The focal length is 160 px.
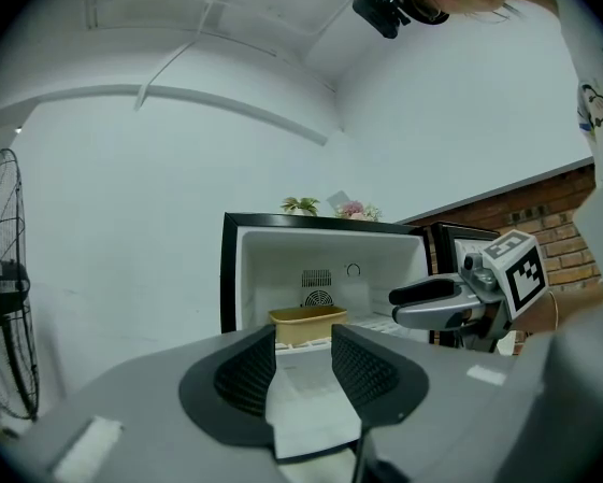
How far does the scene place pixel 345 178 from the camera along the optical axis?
3.410ft

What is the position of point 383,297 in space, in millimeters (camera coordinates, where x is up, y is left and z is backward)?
(-157, -231, -412)

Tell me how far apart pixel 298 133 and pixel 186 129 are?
699 mm

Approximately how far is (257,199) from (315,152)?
0.608 meters

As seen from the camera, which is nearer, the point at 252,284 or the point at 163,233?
the point at 252,284

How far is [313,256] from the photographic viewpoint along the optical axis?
18.04 inches

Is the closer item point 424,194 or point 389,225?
point 389,225

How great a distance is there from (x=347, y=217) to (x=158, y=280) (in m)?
0.680

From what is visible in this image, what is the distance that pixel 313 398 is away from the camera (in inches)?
12.70

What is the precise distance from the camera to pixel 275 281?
0.418 meters

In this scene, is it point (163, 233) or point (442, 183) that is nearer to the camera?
point (163, 233)

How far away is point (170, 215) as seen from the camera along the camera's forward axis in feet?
1.790

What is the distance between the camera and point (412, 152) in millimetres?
751

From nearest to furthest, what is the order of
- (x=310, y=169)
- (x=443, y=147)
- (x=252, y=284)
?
(x=252, y=284)
(x=443, y=147)
(x=310, y=169)

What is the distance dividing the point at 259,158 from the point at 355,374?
3.111 feet

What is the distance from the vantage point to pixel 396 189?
83.3 cm

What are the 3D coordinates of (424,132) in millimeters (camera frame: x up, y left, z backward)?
(621, -679, -685)

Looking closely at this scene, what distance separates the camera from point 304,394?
1.101 feet

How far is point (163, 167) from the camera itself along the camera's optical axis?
557mm

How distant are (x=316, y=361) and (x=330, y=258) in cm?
31.0

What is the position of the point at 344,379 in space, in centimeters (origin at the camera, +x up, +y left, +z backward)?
(-8.9, -2.7, -8.2)

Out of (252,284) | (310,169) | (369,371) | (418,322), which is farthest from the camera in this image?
(310,169)

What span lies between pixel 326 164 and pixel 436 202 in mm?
751
